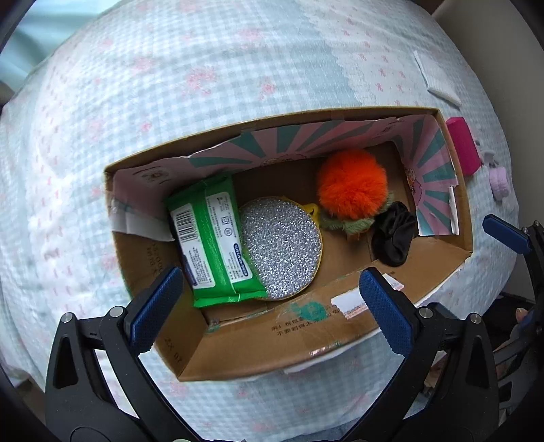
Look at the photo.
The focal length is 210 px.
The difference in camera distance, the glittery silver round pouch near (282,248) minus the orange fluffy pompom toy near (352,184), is 0.029 m.
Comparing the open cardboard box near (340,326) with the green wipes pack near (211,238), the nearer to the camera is the open cardboard box.
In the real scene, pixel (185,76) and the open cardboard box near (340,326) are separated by 0.329 m, point to point.
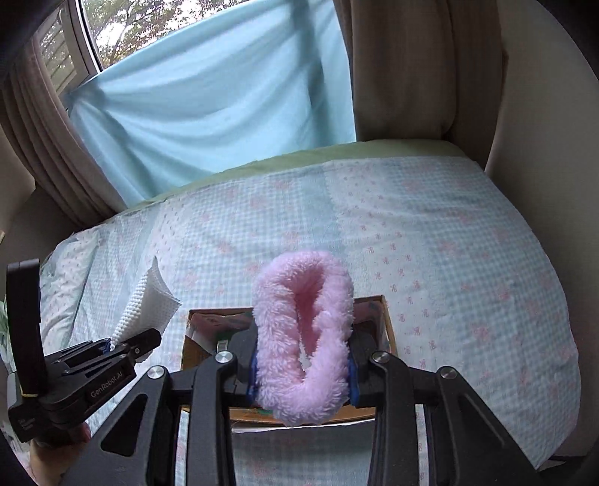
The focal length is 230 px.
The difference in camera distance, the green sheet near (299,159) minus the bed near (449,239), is 0.271 m.
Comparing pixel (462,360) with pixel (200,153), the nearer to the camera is pixel (462,360).
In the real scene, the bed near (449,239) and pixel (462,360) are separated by 0.262 m, point to point.
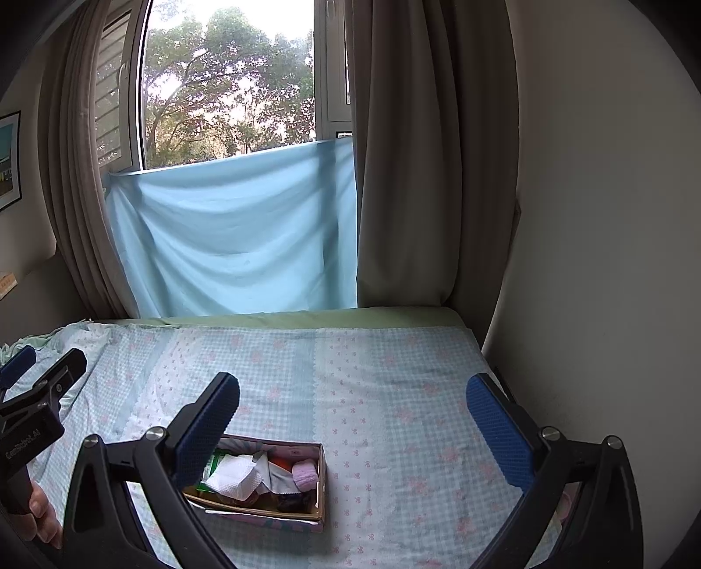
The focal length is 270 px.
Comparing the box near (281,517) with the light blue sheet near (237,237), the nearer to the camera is the box.
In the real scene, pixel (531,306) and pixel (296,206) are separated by 0.952 m, point to point.
